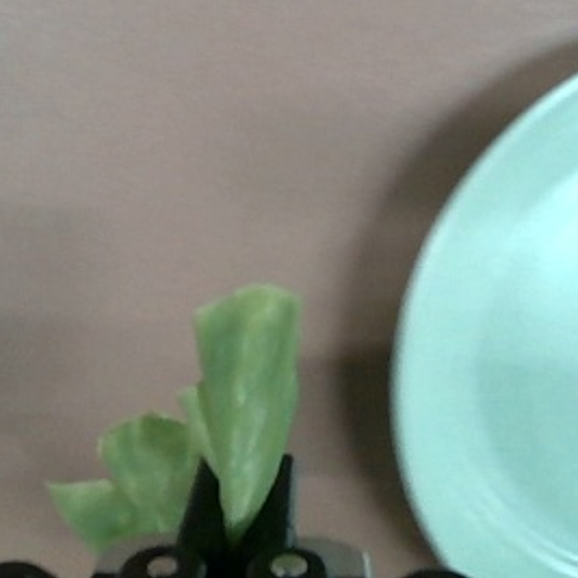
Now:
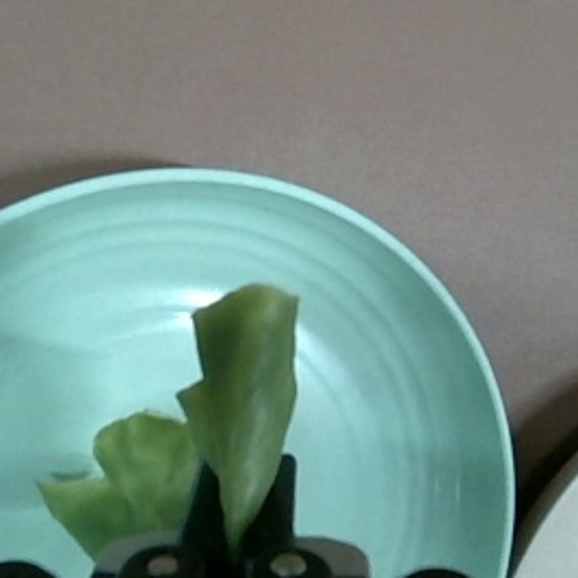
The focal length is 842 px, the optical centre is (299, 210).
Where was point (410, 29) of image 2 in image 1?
out of view
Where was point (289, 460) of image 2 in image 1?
on the gripper
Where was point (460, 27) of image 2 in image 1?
out of view
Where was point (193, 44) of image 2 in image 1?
out of view
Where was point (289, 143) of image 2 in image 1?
out of view
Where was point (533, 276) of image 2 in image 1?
out of view
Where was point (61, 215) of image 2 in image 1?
out of view
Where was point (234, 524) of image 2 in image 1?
on the gripper
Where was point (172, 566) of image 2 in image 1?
on the gripper
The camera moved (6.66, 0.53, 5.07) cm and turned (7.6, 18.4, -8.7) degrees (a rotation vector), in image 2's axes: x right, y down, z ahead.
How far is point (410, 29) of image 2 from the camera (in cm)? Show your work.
Same point in image 1: out of view, so can't triangulate
Depth ≈ 25.3 cm
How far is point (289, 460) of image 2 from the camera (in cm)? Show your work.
Same point in image 1: it moves with the camera, so can't triangulate
Depth ≈ 15.5 cm
